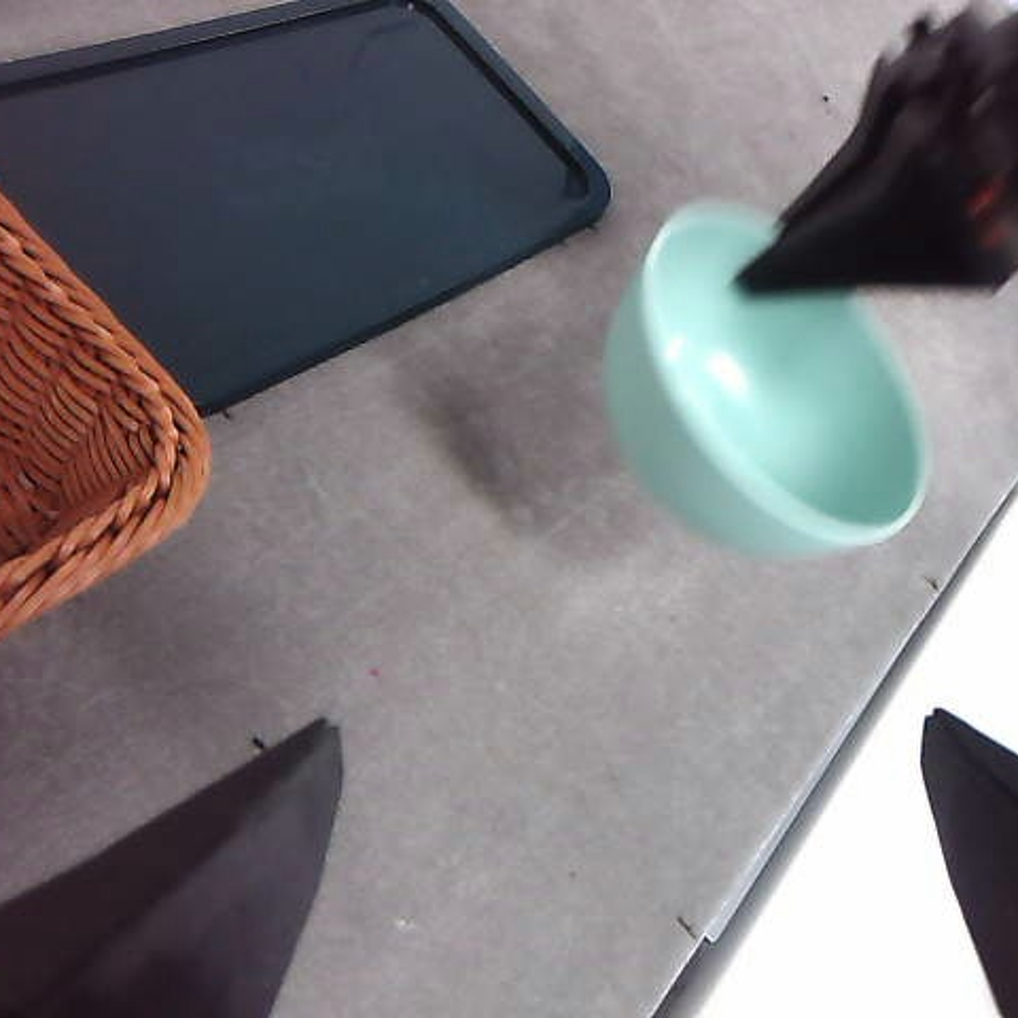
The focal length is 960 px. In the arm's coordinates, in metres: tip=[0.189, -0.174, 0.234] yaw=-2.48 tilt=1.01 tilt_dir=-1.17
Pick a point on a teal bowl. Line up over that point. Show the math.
Teal bowl: pixel (762, 412)
Where the gripper would land: (366, 991)
Offset right in the image: about 0.115 m
Offset up in the image: about 0.207 m
Image right, in the arm's axes = (cos(yaw), sin(yaw)) = (cos(-2.48), sin(-2.48)) = (-0.789, -0.614)
Image up, in the arm's axes = (-sin(yaw), cos(yaw)) = (0.614, -0.789)
Move = offset right * image right + offset up * image up = 0.115 * (-0.789, -0.614) + 0.207 * (0.614, -0.789) = (0.036, -0.234) m
Goal = tip + move = (0.189, -0.174) + (0.036, -0.234) = (0.225, -0.408) m
Length of the move = sqrt(0.036^2 + (-0.234)^2) = 0.237 m
Lined up before moving (within 0.02 m)? 0.237 >= 0.02, so no
